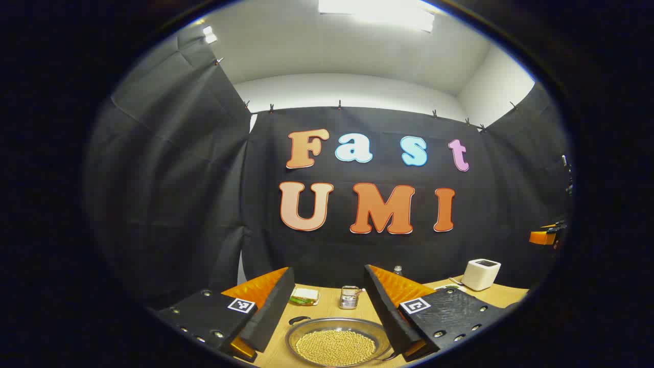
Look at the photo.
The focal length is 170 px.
Where along the depth axis is point (209,99), counting from the camera, in centimeters? Just the number. 63.0
Can you measure point (209,99) to point (346,146), in centimeters? Just the number. 90.9
what is distance of point (276,259) to the camera
In centimeters, please. Just the number. 89.8
How far away does point (370,169) sit from the point where this was shot, in centimeters? Just the number. 91.5
Where along the depth axis is point (346,146), counting from the camera, in centimeters? Just the number. 94.5
With point (199,154) as zero, what's the depth of point (450,249), in centimeters? Just the number. 11.2
i need the depth for point (415,185)
In centimeters, please. Just the number. 85.0
